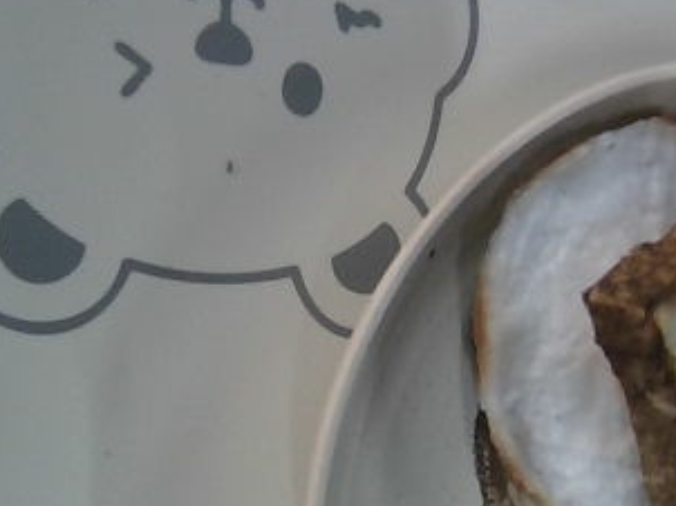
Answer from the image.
Prompt: Depth reading at point (23, 343)? A rough figure will do.
Response: 8 inches

Prompt: How much is the distance from point (90, 245) to point (117, 379)? A rough figure will do.
Response: 1 inch

Prompt: Between point (605, 213) and point (504, 426), how far is it? A rough figure will do.
Response: 2 inches

